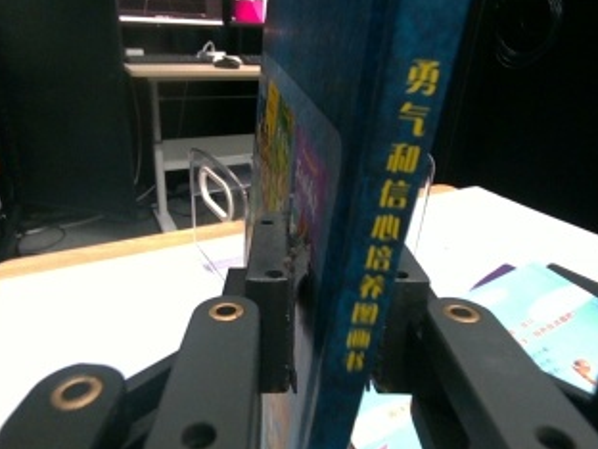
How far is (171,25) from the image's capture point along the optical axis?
1722 mm

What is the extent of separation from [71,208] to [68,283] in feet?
5.132

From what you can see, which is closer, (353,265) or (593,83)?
(353,265)

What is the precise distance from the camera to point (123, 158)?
1.622m

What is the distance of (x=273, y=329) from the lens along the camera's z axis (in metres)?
0.078

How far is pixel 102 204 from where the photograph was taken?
1.756 m

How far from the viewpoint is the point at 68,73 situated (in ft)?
5.035

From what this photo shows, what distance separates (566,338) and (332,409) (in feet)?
1.184

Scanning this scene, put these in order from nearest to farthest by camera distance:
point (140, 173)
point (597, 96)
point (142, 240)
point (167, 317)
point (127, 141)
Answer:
point (167, 317), point (142, 240), point (597, 96), point (127, 141), point (140, 173)

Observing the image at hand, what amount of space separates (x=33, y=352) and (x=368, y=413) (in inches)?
11.55

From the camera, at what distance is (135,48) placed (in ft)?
5.775

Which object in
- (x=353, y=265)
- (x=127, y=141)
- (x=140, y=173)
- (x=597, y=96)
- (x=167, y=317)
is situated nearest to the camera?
(x=353, y=265)

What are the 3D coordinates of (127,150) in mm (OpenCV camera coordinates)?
(-675, -289, 1599)

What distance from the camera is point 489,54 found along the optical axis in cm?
158.0

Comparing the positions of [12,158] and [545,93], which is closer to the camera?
[545,93]

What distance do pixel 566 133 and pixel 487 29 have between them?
1.520 feet

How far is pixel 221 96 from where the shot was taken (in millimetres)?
2052

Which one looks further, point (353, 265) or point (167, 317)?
point (167, 317)

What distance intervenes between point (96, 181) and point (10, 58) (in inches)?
22.45

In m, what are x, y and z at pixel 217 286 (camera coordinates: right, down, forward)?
(-0.093, 0.070, 0.466)

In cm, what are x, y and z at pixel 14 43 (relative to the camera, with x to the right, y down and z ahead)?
(-110.5, -70.3, 154.7)

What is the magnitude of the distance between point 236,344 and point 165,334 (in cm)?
35.9

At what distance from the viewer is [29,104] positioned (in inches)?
64.55
